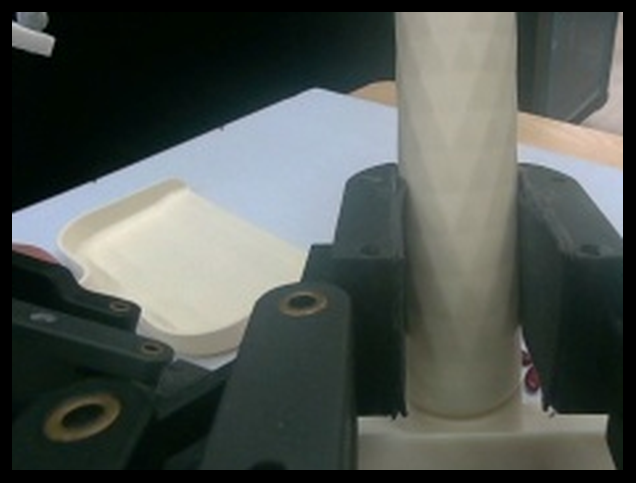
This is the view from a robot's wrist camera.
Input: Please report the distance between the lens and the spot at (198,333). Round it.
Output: 30 centimeters
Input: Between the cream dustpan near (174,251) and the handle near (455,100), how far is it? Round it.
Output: 33 centimeters
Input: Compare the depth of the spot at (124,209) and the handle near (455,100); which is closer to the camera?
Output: the handle near (455,100)
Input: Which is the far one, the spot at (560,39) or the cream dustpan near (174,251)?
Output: the spot at (560,39)
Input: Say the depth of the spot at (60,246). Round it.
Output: 40 centimeters
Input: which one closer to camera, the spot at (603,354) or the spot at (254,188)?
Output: the spot at (603,354)
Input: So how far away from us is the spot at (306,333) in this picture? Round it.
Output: 7 centimeters
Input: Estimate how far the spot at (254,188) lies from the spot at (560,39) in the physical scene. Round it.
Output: 148 centimeters
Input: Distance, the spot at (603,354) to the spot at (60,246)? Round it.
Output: 38 centimeters
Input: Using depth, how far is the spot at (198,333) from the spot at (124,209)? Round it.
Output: 17 centimeters
